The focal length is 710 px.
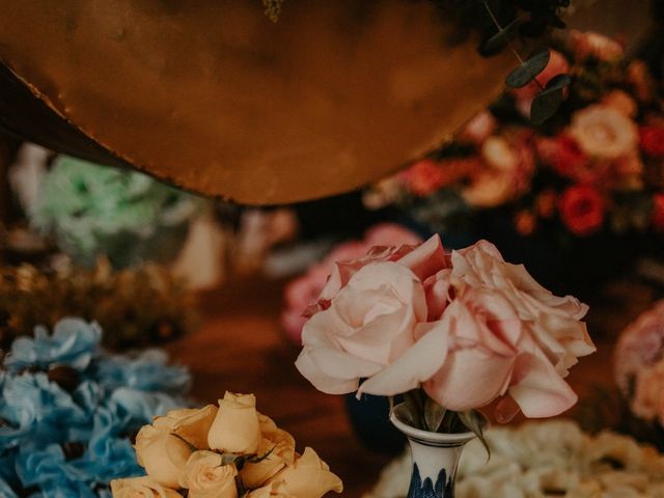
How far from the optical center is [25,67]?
1.41ft

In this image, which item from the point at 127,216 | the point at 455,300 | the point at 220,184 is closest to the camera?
the point at 455,300

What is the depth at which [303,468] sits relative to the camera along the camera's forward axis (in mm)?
408

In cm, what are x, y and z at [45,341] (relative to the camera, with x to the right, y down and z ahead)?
(-26, 8, 65)

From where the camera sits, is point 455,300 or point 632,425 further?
point 632,425

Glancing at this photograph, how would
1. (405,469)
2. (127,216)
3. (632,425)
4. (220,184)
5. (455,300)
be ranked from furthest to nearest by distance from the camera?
(127,216), (632,425), (405,469), (220,184), (455,300)

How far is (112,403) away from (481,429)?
1.17ft

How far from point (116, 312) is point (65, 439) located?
274 millimetres

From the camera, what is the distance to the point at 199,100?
505mm

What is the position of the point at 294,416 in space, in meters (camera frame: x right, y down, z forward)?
(-0.05, 0.21, 0.91)

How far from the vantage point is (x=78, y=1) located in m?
0.44

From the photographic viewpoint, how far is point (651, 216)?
113cm

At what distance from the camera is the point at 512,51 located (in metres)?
0.58

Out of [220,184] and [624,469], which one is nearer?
[220,184]

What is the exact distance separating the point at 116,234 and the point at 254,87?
2.12ft

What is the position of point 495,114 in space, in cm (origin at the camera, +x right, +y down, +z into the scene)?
(28, -23, 123)

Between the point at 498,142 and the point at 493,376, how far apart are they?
903mm

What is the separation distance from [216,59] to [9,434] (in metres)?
0.34

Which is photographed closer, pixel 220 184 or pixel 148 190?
pixel 220 184

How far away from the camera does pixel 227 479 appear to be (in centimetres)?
39

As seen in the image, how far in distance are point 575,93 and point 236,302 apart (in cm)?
71

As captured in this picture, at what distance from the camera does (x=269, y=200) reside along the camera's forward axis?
21.9 inches

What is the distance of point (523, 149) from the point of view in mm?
1185
